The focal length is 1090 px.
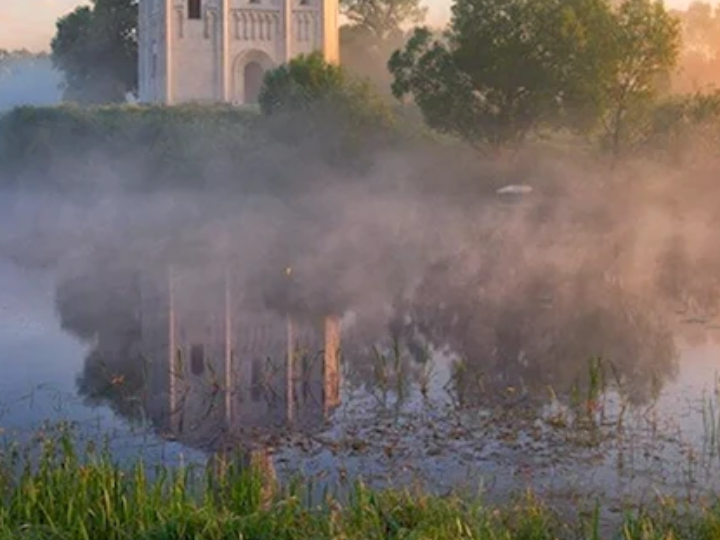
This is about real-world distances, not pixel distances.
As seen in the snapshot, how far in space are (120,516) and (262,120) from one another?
29562mm

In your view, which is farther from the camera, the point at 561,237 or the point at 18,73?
the point at 18,73

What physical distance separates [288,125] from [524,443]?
25471 millimetres

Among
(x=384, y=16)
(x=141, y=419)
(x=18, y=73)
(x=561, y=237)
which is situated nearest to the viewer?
(x=141, y=419)

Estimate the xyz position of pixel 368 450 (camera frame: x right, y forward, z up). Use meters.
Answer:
(0.09, 9.78, -1.59)

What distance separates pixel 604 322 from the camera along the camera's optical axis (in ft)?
51.9

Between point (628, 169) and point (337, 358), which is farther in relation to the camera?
point (628, 169)

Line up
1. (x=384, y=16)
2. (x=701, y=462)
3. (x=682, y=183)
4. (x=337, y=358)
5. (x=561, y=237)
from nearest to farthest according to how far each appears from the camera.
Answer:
(x=701, y=462) → (x=337, y=358) → (x=561, y=237) → (x=682, y=183) → (x=384, y=16)

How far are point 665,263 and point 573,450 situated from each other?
12.7 metres

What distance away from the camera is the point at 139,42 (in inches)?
1701

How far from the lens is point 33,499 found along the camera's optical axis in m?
6.96

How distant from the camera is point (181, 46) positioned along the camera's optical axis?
41346 millimetres

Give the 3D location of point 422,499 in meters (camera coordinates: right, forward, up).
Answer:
(0.42, 7.25, -1.50)

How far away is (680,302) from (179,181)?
2108 cm

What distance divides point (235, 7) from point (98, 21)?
8858 mm

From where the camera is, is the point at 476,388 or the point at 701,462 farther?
the point at 476,388

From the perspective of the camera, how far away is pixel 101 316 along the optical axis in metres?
16.8

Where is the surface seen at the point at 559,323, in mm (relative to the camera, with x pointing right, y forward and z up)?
(2917, 15839, -781)

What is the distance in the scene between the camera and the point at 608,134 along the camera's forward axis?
3603 cm

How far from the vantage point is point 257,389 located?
12.4m

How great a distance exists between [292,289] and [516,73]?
17786 millimetres

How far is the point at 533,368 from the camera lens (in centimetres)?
1314

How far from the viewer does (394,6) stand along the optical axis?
5832cm
